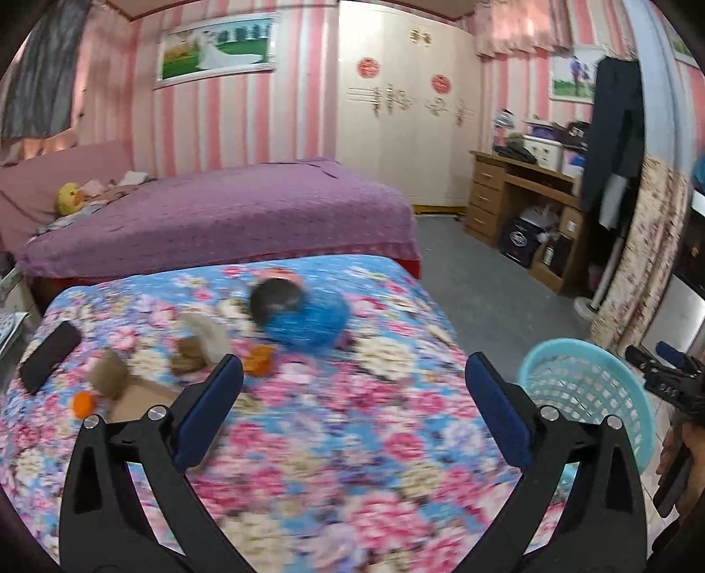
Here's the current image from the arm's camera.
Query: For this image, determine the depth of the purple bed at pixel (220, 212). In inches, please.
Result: Its depth is about 35.6 in.
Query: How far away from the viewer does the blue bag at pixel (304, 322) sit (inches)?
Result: The depth is 11.3 in.
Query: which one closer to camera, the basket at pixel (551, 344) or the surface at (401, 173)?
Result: The basket at pixel (551, 344), by the look of it.
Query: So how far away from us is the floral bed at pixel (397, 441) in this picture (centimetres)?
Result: The floral bed at pixel (397, 441) sits about 20.7 cm away.
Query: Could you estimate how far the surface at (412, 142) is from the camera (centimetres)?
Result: About 227.8 cm.
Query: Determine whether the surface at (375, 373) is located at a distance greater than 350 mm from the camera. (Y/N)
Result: N
